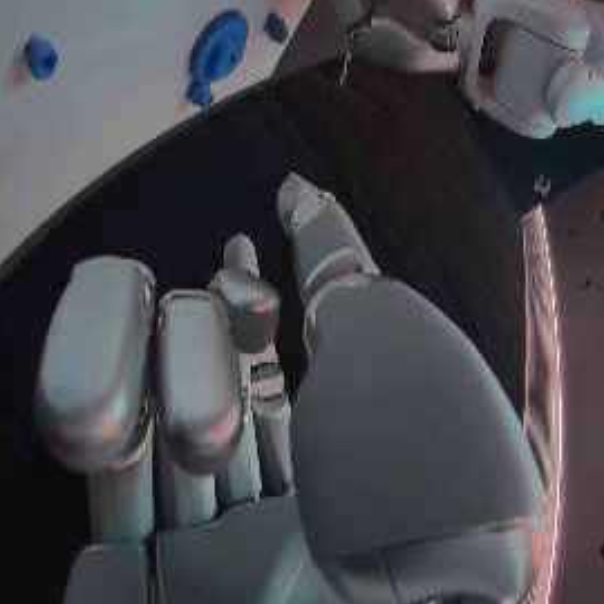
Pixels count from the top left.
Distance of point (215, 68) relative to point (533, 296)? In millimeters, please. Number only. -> 2158
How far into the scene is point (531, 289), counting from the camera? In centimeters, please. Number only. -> 169.0
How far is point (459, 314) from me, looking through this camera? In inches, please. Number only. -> 43.8
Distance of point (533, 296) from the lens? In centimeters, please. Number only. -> 165.6
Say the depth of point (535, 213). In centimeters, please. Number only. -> 212.2
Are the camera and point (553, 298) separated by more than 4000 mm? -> no
